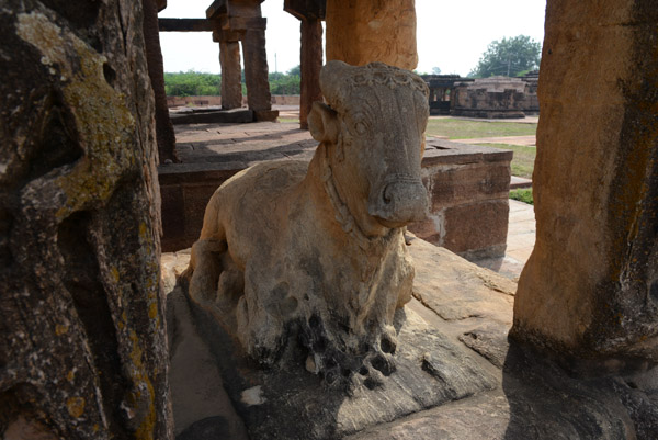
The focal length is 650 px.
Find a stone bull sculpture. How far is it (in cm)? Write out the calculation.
Pixel: (322, 230)
Edges: (265, 362), (395, 68)
Size in the image = sqrt((395 - 265)^2 + (362 - 68)^2) = 321 px
Real size: about 95.0 cm
Depth = focal length * real size / size in the image = 650 * 95.0 / 321 = 192.4 cm
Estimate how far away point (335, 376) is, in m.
1.830
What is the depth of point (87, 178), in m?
1.148
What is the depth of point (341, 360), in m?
1.871
